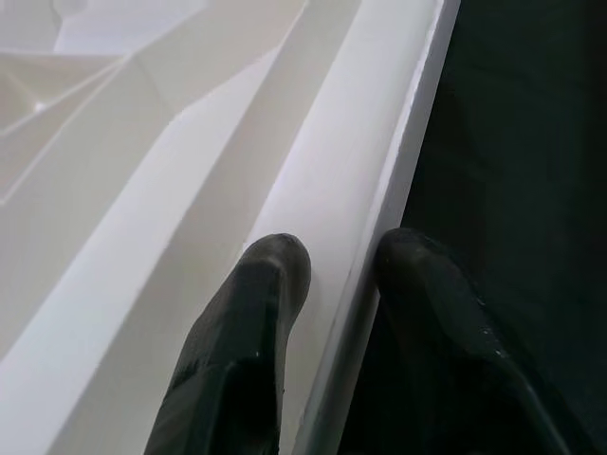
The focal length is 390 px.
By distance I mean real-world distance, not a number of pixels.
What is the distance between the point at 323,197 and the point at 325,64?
74 mm

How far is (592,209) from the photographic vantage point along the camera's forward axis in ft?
0.449

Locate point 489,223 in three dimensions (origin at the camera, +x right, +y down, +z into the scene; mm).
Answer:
(69, -2, 141)

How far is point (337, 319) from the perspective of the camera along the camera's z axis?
8.4 centimetres

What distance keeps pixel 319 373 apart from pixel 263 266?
0.027 meters

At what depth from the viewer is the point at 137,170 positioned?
17.0cm

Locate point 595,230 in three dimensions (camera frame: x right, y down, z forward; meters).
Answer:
(0.103, 0.000, 0.133)

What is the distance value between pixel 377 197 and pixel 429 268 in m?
0.040

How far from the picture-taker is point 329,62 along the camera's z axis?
17.3 cm

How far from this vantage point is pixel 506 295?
12.5cm

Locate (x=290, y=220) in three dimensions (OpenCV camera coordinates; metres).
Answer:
(-0.005, -0.003, 0.136)

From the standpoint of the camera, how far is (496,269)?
0.429ft

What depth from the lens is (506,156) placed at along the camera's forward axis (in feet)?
0.513

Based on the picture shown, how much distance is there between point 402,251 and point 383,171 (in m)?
0.040

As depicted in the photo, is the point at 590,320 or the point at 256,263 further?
the point at 590,320

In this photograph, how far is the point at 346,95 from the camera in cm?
16.2

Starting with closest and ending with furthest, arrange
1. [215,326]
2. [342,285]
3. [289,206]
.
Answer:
[215,326], [342,285], [289,206]

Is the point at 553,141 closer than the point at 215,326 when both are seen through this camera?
No

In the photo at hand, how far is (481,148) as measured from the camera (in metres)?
0.160

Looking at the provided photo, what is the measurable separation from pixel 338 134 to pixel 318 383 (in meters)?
0.102

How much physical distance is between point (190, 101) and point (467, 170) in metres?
0.130

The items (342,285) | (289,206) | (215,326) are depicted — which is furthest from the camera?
(289,206)

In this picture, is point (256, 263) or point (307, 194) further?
point (307, 194)
